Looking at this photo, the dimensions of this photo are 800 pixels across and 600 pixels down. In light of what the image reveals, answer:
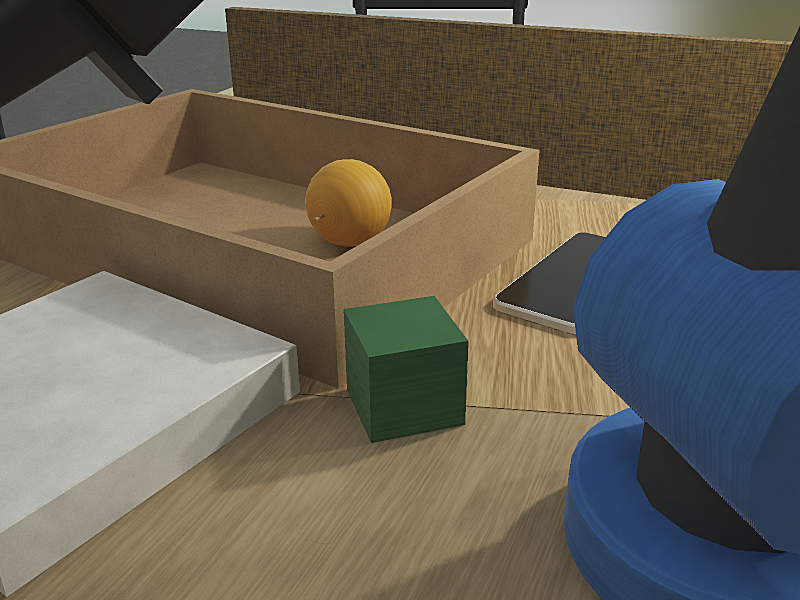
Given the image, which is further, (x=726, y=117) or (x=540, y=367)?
(x=726, y=117)

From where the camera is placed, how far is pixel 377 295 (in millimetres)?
480

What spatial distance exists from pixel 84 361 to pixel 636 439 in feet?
0.94

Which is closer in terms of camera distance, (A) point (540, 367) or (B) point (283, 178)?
(A) point (540, 367)

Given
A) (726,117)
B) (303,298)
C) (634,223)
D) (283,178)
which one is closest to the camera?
(634,223)

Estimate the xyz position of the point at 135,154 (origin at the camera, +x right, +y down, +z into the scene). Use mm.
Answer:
(-249, -137, 764)

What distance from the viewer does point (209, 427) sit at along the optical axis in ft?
1.34

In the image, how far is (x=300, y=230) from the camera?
673 mm

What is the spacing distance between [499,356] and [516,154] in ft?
0.65

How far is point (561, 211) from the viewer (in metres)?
0.72

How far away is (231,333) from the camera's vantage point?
1.517ft

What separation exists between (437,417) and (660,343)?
163 mm

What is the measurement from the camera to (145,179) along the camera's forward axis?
0.78 m

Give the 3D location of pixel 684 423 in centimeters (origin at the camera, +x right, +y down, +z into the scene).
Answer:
(10.0, 4.3, 28.4)

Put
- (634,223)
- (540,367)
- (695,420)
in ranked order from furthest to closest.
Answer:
(540,367) > (634,223) > (695,420)

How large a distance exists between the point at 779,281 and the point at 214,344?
0.968 ft

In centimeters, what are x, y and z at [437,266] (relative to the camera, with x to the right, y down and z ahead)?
(2.5, -2.2, 53.5)

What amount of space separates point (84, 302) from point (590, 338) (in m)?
0.32

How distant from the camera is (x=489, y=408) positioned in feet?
1.49

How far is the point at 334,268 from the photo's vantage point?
44.0cm

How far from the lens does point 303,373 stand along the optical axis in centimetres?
48.3

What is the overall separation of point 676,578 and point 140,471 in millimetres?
238
